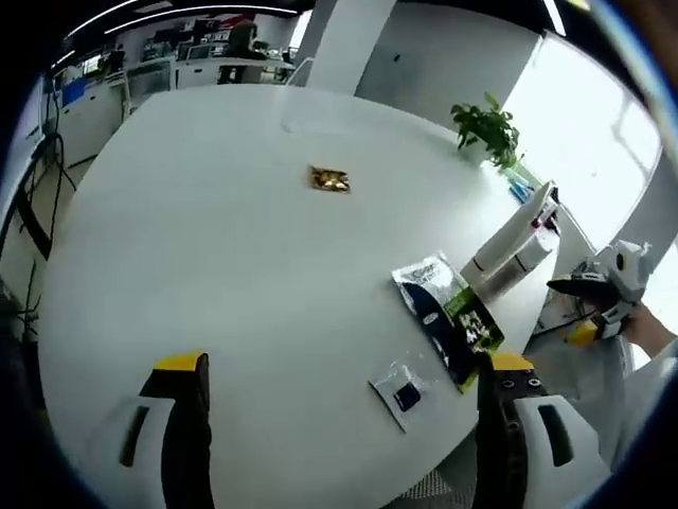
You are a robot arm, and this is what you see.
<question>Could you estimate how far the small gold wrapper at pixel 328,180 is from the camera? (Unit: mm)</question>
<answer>roughly 331 millimetres</answer>
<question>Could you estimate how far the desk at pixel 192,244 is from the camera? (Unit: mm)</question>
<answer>roughly 192 millimetres</answer>
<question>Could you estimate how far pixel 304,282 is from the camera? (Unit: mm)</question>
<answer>roughly 209 millimetres</answer>
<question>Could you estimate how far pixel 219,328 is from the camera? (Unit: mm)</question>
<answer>roughly 156 millimetres</answer>
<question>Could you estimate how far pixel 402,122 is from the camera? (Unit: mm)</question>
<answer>roughly 856 millimetres</answer>
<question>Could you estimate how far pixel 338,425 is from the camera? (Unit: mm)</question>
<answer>roughly 135 millimetres</answer>
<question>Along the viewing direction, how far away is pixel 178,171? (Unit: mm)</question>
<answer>roughly 251 millimetres</answer>
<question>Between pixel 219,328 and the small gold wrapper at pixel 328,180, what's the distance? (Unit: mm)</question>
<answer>roughly 258 millimetres</answer>
